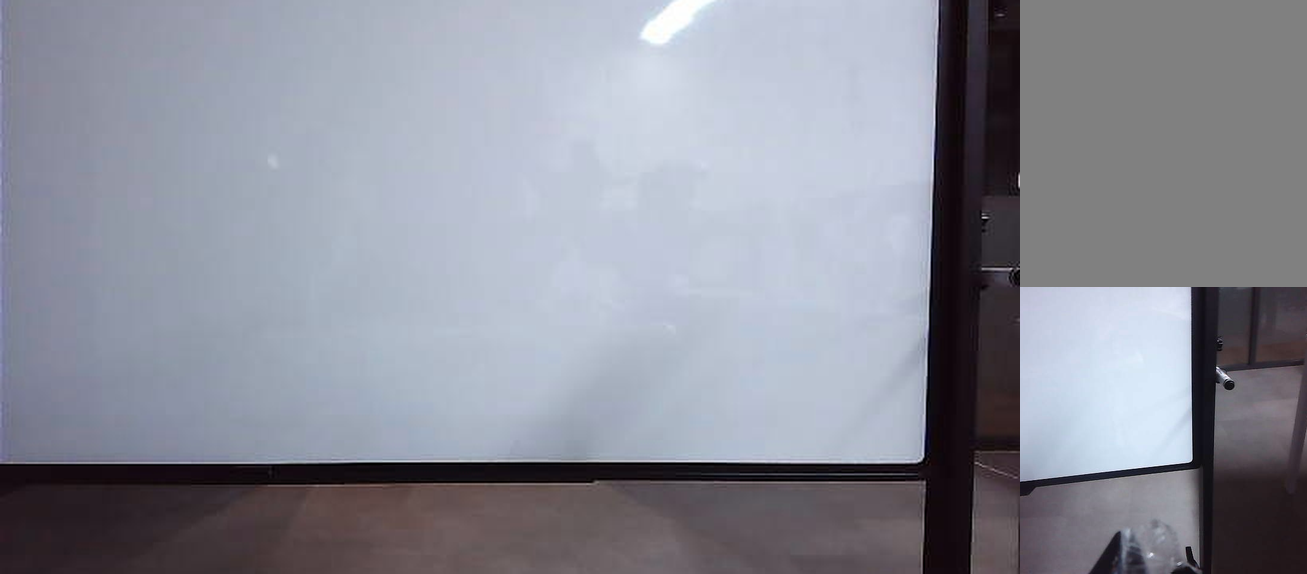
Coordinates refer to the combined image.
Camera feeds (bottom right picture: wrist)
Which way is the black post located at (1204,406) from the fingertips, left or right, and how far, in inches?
Roughly 3.7 in to the right.
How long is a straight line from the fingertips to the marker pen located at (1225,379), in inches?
It measures 15.1 in.
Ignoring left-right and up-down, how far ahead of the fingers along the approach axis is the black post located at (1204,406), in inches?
Estimated 14.1 in.
